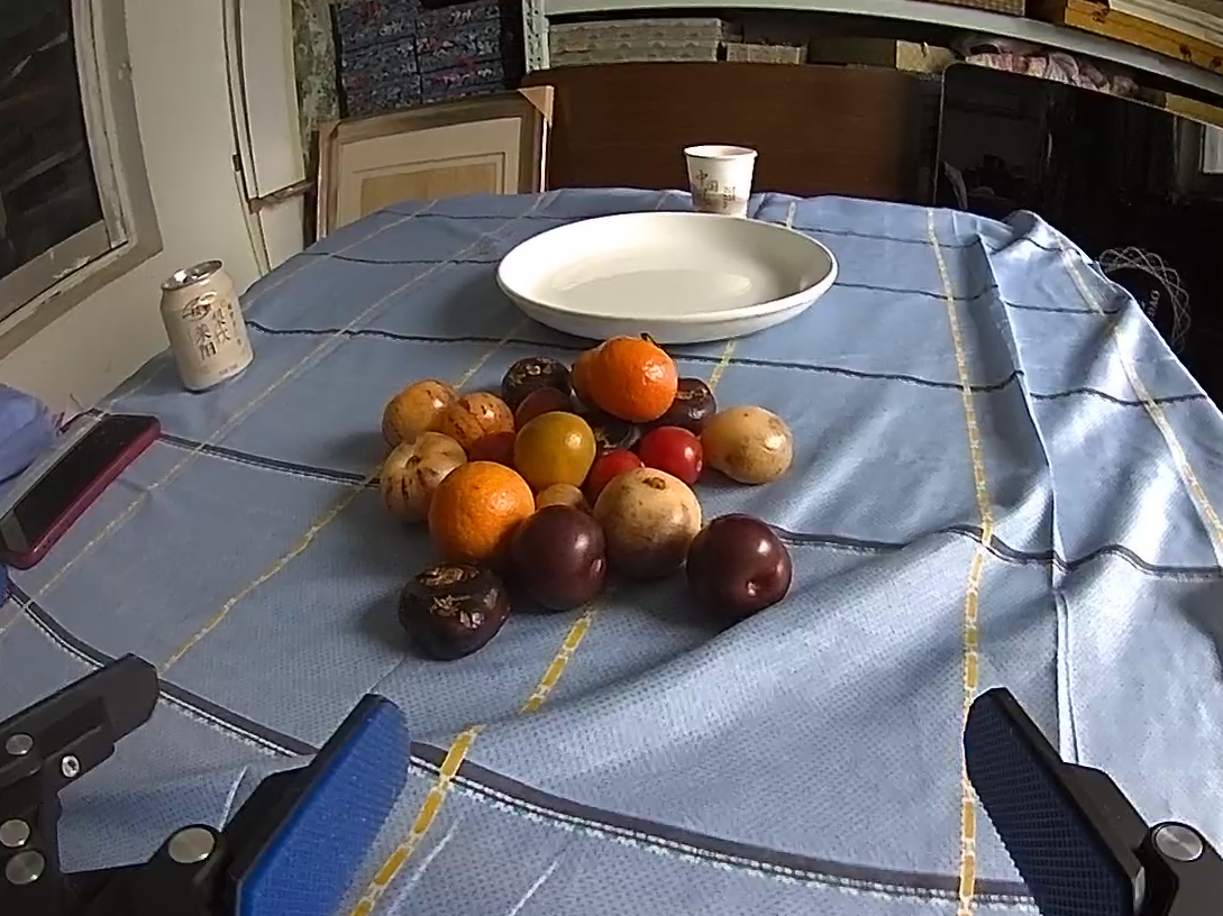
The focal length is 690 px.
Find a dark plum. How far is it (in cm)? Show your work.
Location: (738, 567)
Endpoints: (689, 589), (783, 542)
Apparent size = √((783 − 689)² + (589 − 542)²) = 105 px
Actual size ≈ 3.9 cm
Depth = focal length × actual size ÷ apparent size = 690 × 3.9 ÷ 105 = 25.6 cm
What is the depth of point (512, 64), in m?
1.41
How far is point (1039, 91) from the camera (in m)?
1.08
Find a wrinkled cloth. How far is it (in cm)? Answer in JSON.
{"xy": [1058, 525], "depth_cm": 30.7}
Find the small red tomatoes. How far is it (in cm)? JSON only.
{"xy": [671, 452], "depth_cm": 32.5}
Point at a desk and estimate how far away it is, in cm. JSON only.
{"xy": [1080, 368], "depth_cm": 43.4}
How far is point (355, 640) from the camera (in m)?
0.25
